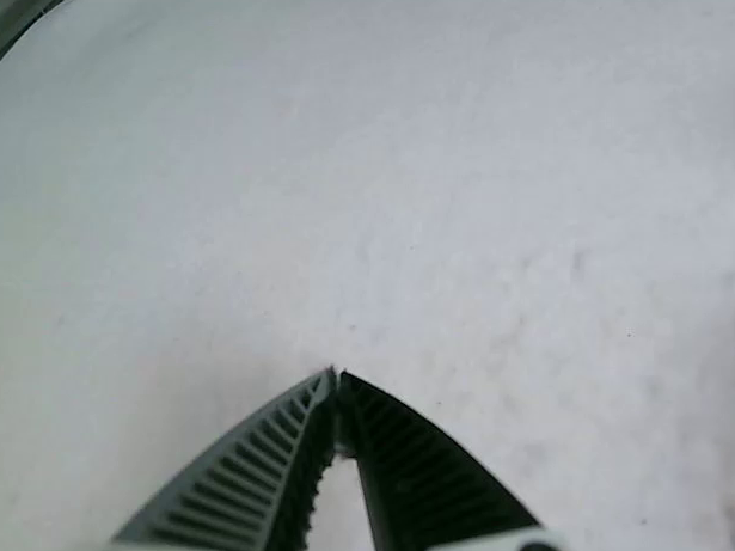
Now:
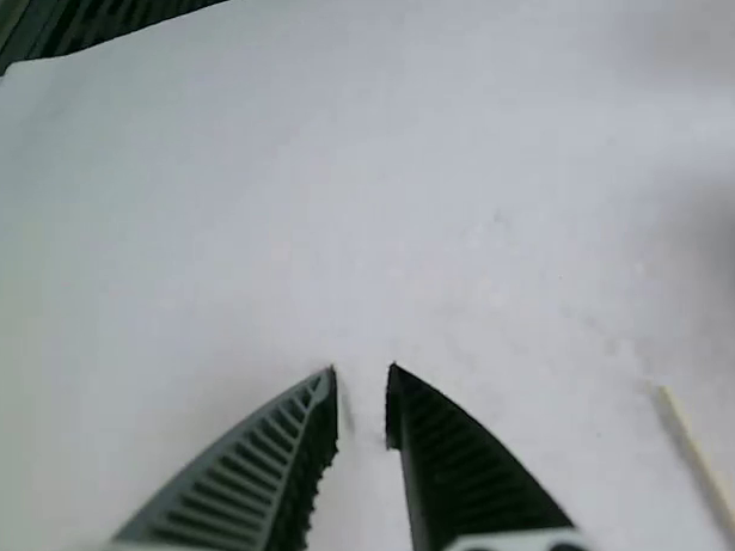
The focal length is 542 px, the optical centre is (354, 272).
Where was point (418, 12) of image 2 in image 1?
[524, 30]
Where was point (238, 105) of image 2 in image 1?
[309, 76]
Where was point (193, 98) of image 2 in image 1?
[262, 57]
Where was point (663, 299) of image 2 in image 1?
out of view
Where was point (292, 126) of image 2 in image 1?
[362, 110]
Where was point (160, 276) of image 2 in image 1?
[181, 230]
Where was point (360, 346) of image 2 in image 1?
[386, 360]
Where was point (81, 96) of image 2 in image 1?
[143, 26]
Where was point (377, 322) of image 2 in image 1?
[411, 338]
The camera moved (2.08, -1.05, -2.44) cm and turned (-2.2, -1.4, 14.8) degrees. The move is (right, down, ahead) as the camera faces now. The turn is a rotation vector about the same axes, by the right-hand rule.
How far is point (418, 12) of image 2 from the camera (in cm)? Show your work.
Same point in image 1: (524, 30)
Lens distortion: small
Without the rotation = (524, 30) rotated by (2.2, 1.4, -14.8) degrees = (470, -35)
Shift in x = 470 - 418 = 52 px
Pixels from centre = 470 - 354 = 116 px
Depth = (focal length × move right - pixels from centre × move ahead) / shift = (542 × 2.08 - 116 × (-2.44)) / 52 = (1127.36 - (-283.04)) / 52 = 1410.4 / 52 = 27.1 cm
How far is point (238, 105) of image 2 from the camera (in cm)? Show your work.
Same point in image 1: (309, 76)
Lens distortion: small
Without the rotation = (309, 76) rotated by (2.2, 1.4, -14.8) degrees = (270, 70)
Shift in y = 70 - 105 = -35 px
Pixels from centre = 70 - 272 = -202 px
Depth = (focal length × move down - pixels from centre × move ahead) / shift = (542 × (-1.05) - (-202) × (-2.44)) / (-35) = (-569.1 - 492.88) / (-35) = -1061.98 / (-35) = 30.3 cm
